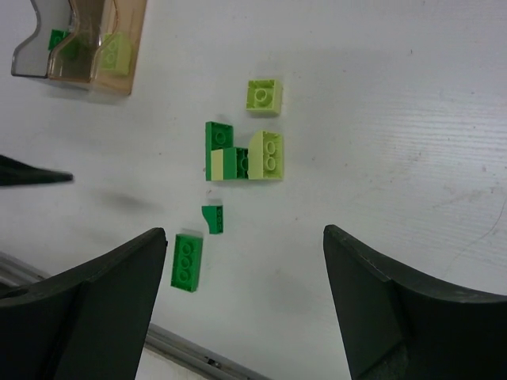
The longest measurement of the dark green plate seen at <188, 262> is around seven centimetres.
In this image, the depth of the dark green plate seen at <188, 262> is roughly thirty-six centimetres.
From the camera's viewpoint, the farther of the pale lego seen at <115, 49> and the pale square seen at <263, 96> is the pale lego.
